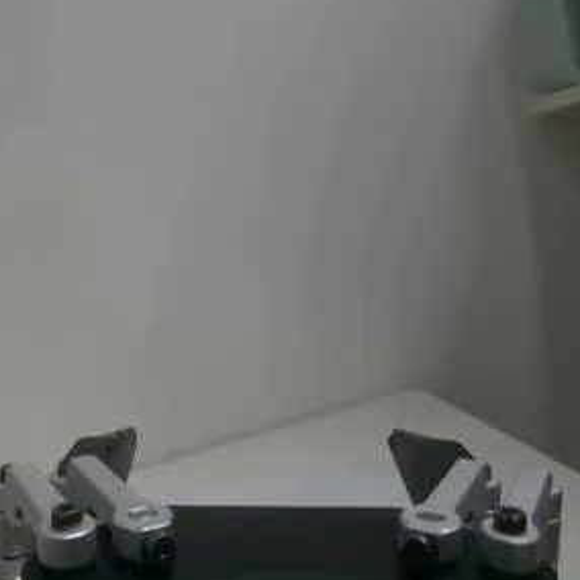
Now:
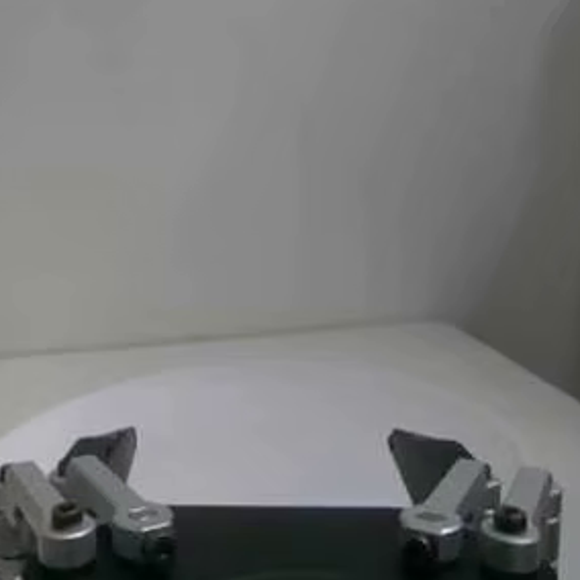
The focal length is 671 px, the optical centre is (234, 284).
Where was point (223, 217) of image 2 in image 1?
[183, 329]
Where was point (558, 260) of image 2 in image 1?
[515, 309]
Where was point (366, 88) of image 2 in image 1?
[300, 181]
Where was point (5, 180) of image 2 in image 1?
out of view
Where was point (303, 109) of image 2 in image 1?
[243, 211]
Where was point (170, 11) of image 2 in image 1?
[97, 141]
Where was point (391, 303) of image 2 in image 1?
[363, 381]
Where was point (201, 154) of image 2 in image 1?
[150, 272]
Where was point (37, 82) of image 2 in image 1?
out of view
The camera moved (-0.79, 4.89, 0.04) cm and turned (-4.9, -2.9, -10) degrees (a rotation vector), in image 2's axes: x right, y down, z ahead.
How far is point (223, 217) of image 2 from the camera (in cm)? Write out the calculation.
In image 1: (183, 329)
Lens distortion: small
With the camera's turn undone = (183, 329) rotated by (4.9, 2.9, 10) degrees = (215, 265)
Parallax in y = 265 - 217 = 48 px
Pixels from centre = 265 - 284 = -19 px
Depth = (focal length · move down - pixels from centre · move ahead) / parallax = (671 · 4.89 - (-19) · 0.04) / 48 = (3281.19 - (-0.76)) / 48 = 3281.95 / 48 = 68.4 cm
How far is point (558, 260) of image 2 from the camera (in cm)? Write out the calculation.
In image 1: (515, 309)
Lens distortion: small
With the camera's turn undone = (515, 309) rotated by (4.9, 2.9, 10) degrees = (551, 304)
Parallax in y = 304 - 260 = 44 px
Pixels from centre = 304 - 284 = 20 px
Depth = (focal length · move down - pixels from centre · move ahead) / parallax = (671 · 4.89 - 20 · 0.04) / 44 = (3281.19 - 0.8) / 44 = 3280.39 / 44 = 74.6 cm
